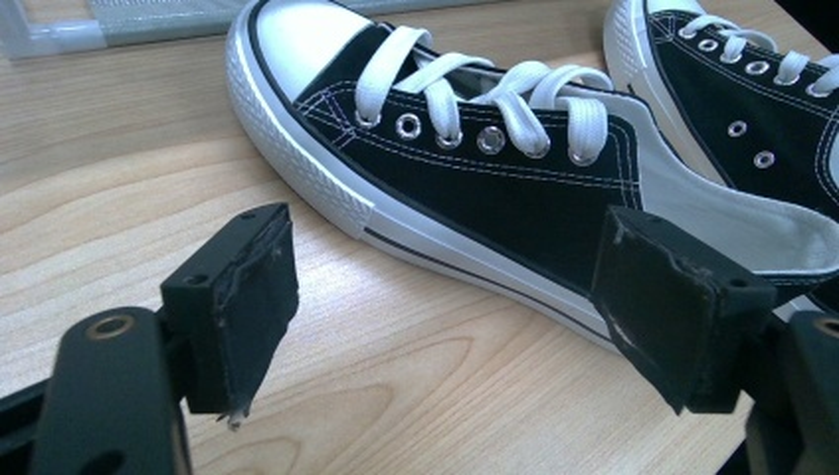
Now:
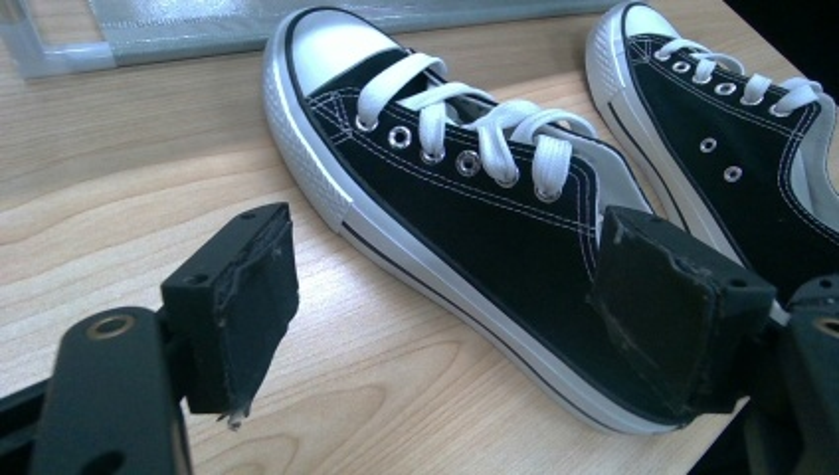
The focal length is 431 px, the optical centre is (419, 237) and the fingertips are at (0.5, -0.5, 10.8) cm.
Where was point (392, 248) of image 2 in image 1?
[415, 238]
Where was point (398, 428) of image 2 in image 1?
[407, 430]
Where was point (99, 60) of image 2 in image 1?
[89, 39]
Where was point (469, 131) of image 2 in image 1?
[487, 106]
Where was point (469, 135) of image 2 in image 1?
[488, 111]
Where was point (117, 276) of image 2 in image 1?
[109, 268]
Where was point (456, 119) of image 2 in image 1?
[459, 94]
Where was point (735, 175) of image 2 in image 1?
[766, 160]
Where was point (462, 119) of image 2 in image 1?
[461, 92]
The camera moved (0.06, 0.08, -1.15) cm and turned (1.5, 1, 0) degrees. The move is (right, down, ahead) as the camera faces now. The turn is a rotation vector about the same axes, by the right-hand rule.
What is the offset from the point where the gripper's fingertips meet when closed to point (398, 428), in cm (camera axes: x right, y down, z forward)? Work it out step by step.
Same point in image 1: (407, 430)
Lens distortion: small
Without the rotation = (407, 430) rotated by (-1.5, -1, 0) degrees = (399, 444)
Disparity in y = 444 - 428 = 16 px
Pixels from centre = 444 - 237 = 207 px
Depth = (focal length · move down - pixels from centre · move ahead) / disparity = (431 · 0.08 - 207 · (-1.15)) / 16 = (34.48 - (-238.05)) / 16 = 272.53 / 16 = 17.0 cm
Right of the camera = (x - centre x) · depth / focal length = (398 - 419) · 17.0 / 431 = -0.8 cm
Down from the camera = (y - centre y) · depth / focal length = (428 - 237) · 17.0 / 431 = 7.5 cm
From the fingertips = (right, down, depth) - fingertips = (-0.8, 7.5, 17.0) - (0.5, -0.5, 10.8) = (-1.3, 8.0, 6.2) cm
Is that point where the fingertips would close? no
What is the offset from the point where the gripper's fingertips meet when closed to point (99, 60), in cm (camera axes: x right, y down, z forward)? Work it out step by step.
Same point in image 1: (89, 39)
Lens distortion: small
Without the rotation = (89, 39) rotated by (-1.5, -1, 0) degrees = (81, 50)
Disparity in x = 81 - 99 = -18 px
Pixels from centre = 81 - 419 = -338 px
Depth = (focal length · move right - pixels from centre · move ahead) / disparity = (431 · 0.06 - (-338) · (-1.15)) / (-18) = (25.86 - 388.7) / (-18) = -362.84 / (-18) = 20.2 cm
Right of the camera ≈ -15.2 cm
Down from the camera ≈ -8.4 cm
From the fingertips = (right, down, depth) - fingertips = (-15.2, -8.4, 20.2) - (0.5, -0.5, 10.8) = (-15.7, -7.9, 9.4) cm
Is that point where the fingertips would close? no
